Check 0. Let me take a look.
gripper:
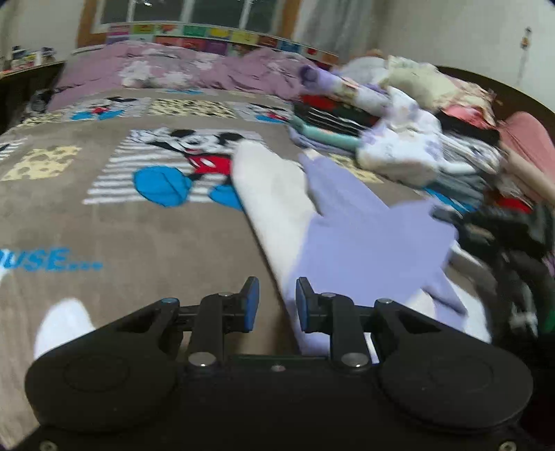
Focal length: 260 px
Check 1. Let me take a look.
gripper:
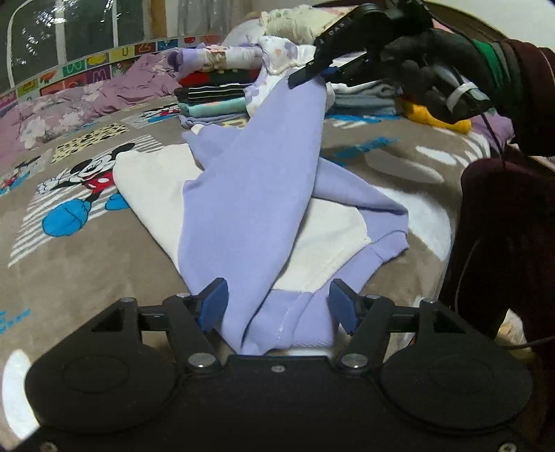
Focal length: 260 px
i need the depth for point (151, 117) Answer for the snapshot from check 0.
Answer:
~58.6cm
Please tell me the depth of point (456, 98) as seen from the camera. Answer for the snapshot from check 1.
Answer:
~17.5cm
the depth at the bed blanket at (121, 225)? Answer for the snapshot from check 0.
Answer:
~22.4cm
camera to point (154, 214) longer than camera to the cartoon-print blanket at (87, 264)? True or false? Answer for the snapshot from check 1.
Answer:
true
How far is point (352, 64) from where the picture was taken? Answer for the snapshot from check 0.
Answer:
~128.9cm
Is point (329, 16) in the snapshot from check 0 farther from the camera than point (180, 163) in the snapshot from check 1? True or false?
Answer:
true
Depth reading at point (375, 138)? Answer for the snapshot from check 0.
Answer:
~52.2cm
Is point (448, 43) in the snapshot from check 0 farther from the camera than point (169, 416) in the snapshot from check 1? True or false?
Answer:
true
